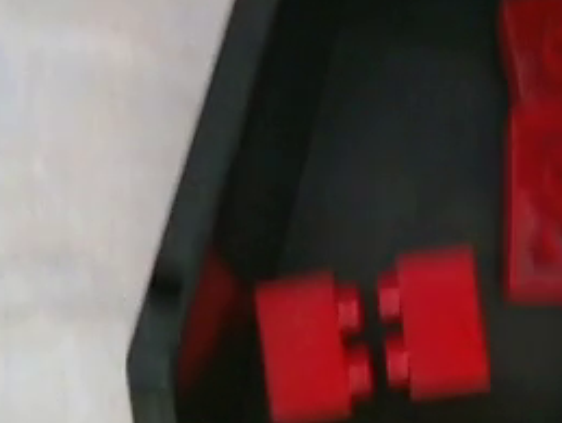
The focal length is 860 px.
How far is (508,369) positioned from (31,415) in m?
0.13

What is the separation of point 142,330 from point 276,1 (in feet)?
0.24

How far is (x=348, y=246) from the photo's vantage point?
24.7 centimetres

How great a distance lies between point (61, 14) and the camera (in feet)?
0.90

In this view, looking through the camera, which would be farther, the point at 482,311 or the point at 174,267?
the point at 482,311

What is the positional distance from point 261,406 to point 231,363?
0.077ft

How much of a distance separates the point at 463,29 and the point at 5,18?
0.467ft

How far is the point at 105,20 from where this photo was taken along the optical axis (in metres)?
0.27

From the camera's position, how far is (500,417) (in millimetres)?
232

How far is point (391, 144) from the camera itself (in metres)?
0.25

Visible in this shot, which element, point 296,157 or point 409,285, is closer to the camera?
point 409,285

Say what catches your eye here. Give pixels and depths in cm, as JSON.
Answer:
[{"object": "black bin", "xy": [231, 129], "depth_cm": 17.8}]

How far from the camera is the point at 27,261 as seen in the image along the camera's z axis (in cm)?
26.3

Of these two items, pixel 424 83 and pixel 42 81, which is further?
pixel 42 81

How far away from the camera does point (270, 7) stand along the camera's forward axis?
0.595 feet

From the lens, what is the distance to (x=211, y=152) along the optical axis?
17.8 cm

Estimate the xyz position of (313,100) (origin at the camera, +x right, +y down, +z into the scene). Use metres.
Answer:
(0.010, -0.031, 0.242)

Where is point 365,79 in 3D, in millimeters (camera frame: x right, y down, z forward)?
(26, -40, 253)
